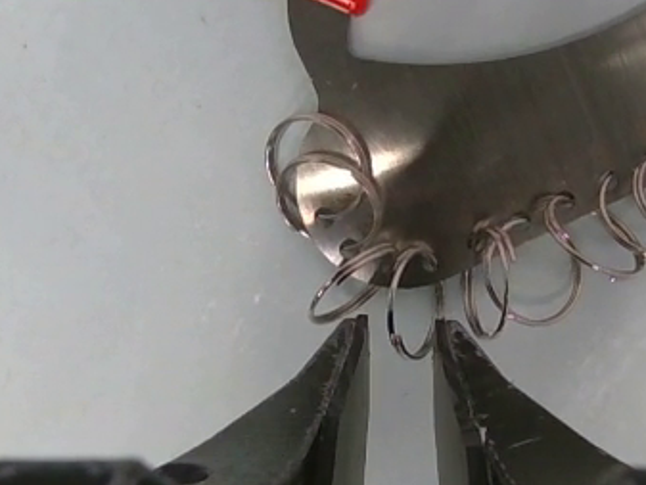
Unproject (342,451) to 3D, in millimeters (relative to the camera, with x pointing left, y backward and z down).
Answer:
(-3, -98, 27)

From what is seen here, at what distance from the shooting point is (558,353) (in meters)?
0.160

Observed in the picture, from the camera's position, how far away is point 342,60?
0.158m

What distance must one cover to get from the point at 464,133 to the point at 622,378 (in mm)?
64

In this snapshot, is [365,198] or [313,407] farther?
[365,198]

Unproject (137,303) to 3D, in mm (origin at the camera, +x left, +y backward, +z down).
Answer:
(40, -169, 13)

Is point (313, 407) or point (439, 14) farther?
point (439, 14)

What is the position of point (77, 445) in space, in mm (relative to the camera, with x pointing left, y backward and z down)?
(55, -175, 46)

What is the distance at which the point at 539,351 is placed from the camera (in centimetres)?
16.0

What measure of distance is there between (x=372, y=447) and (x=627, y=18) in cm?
10.8

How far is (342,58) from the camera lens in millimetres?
157

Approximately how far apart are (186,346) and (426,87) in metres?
0.077

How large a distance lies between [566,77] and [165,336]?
4.05 inches

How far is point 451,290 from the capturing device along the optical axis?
16.1 cm

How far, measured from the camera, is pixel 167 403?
17.1cm

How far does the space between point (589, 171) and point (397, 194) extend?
4.1 centimetres

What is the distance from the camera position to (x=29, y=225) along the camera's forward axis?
0.170 meters

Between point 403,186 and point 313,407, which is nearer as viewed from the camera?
point 313,407

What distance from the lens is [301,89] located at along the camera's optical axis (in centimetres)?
16.0

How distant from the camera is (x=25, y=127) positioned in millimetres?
167

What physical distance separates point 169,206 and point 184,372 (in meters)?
0.037
